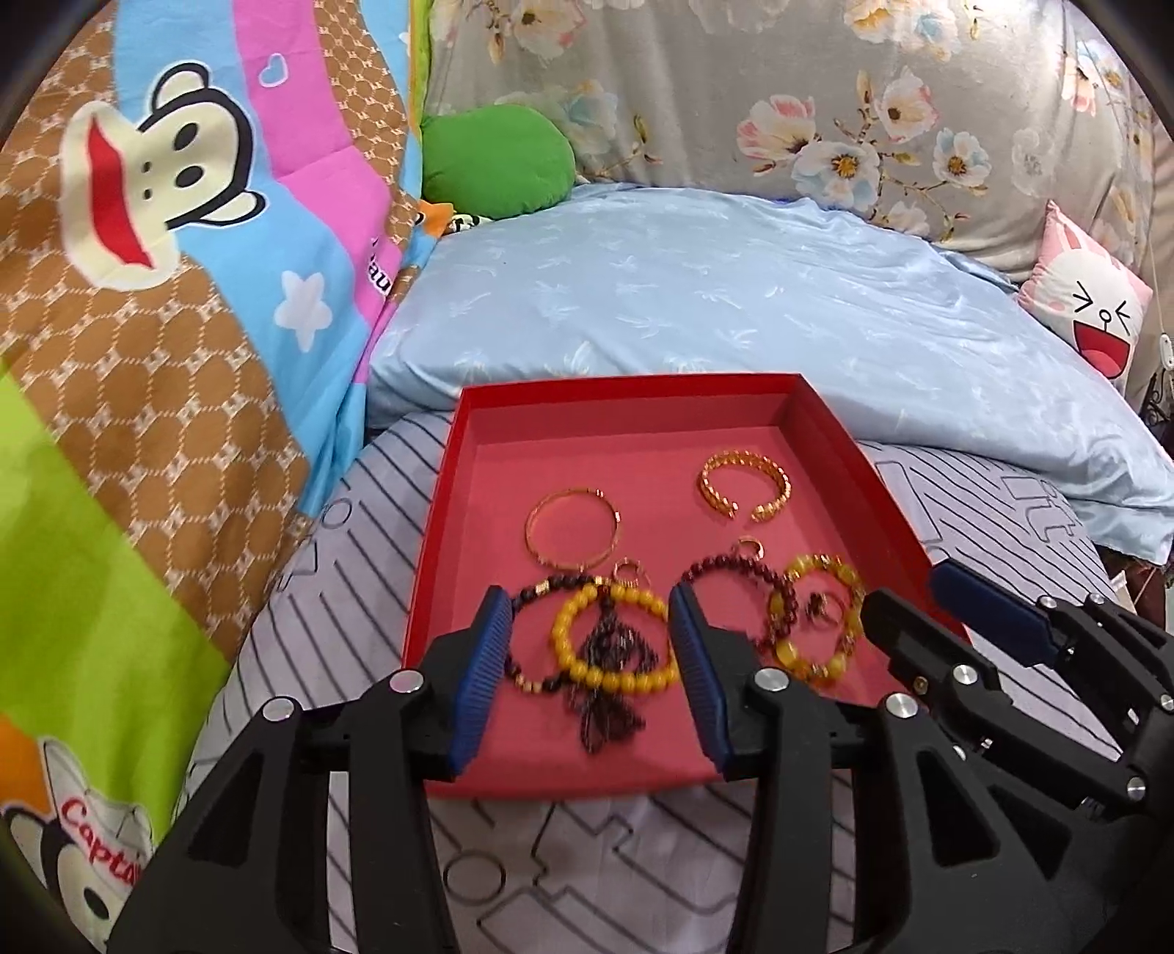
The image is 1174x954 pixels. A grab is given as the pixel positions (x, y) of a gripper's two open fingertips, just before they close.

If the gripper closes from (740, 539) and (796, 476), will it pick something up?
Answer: No

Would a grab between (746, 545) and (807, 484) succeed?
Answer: No

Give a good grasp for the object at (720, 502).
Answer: [[699, 456], [792, 520]]

